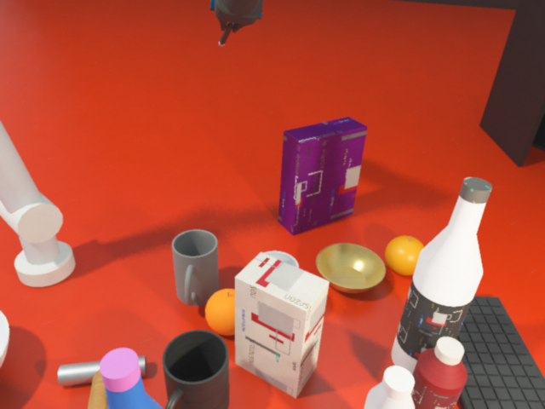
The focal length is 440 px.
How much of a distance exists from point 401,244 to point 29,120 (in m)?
1.127

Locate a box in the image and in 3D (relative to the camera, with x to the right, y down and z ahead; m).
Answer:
(278,322), at (0.008, 0.143, 0.540)

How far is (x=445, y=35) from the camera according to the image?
2.536m

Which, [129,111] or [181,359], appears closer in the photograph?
[181,359]

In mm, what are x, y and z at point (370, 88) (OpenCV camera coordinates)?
(371, -443, 1693)

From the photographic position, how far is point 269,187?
1.048 m

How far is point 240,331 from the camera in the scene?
1.946 ft

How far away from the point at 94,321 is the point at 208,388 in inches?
10.63

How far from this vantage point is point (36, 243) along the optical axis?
2.354 feet

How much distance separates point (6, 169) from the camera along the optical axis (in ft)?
2.082

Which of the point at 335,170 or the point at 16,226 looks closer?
the point at 16,226

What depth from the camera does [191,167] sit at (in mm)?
1115

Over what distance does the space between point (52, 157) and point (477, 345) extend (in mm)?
1036

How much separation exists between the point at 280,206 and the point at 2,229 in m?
0.550

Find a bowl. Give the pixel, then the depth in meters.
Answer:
(350, 267), 0.815 meters

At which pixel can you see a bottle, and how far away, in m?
[439,376], 0.520 m

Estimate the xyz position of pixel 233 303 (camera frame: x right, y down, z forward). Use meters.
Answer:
(-0.057, 0.145, 0.650)

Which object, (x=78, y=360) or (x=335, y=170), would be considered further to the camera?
(x=335, y=170)

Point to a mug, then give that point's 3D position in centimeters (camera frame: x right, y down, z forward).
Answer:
(196, 266), at (-11.7, 9.5, 68.1)

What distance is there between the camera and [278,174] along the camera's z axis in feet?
3.625

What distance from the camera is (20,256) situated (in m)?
0.756
